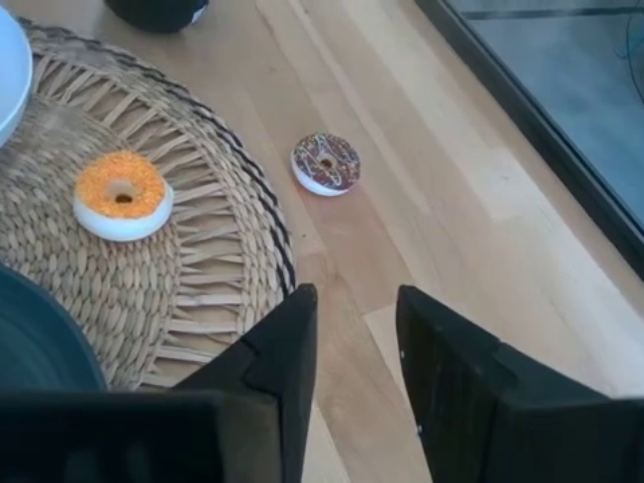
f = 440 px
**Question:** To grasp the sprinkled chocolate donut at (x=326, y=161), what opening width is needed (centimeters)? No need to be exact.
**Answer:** 5 cm.

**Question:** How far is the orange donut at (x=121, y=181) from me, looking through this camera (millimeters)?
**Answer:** 230 mm.

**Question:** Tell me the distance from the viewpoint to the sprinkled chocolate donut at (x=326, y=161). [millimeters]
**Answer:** 301 mm.

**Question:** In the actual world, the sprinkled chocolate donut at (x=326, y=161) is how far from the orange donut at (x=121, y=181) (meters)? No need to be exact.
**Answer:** 0.13 m.

